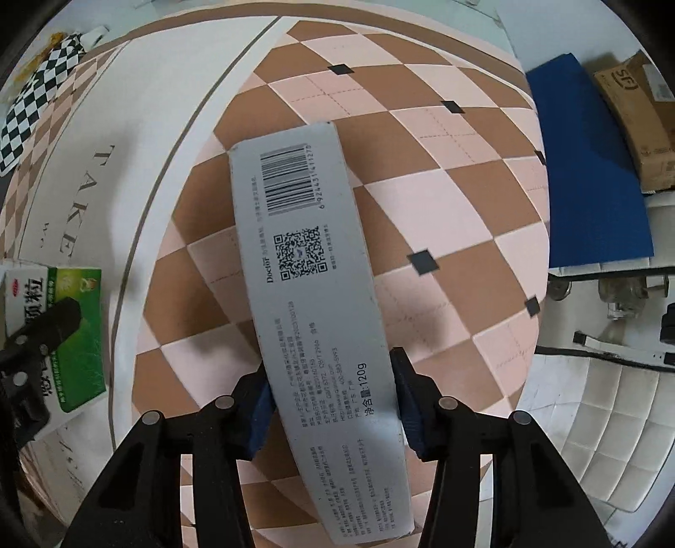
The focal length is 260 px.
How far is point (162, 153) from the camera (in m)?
0.157
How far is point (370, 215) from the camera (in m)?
0.159
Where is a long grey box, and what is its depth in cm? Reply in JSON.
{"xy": [312, 304], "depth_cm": 8.8}
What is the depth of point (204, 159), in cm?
15.8
